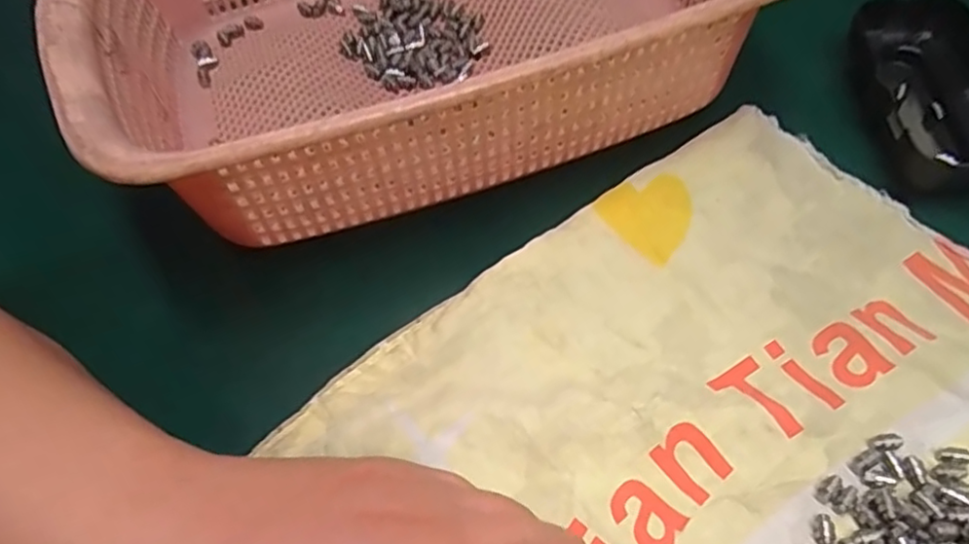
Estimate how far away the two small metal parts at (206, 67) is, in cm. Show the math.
Edges: (199, 40), (210, 87)
True span ≈ 2.5 cm
Apparent span = √((210 - 199)² + (87 - 40)²) = 48 px
Focal length ≈ 650 px
Distance from the camera = focal length × true span / apparent span = 650 × 2.5 / 48 = 33.9 cm
